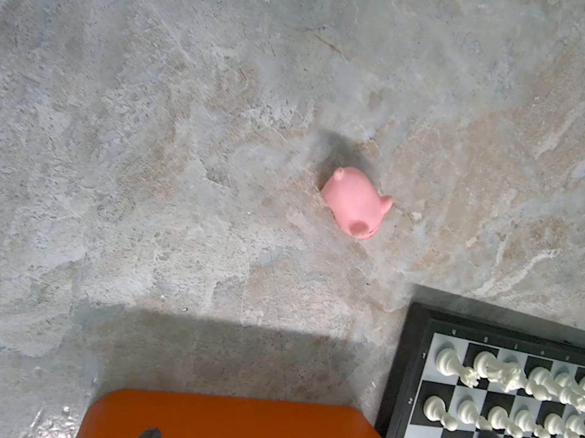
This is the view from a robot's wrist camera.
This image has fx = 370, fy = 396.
Does the pink pig toy fit in 2 centimeters of space side to side? Write 1 for yes and 0 for no. 0
Pick the nearer of the pink pig toy and the white pawn at column 435, row 412. Closer: the pink pig toy
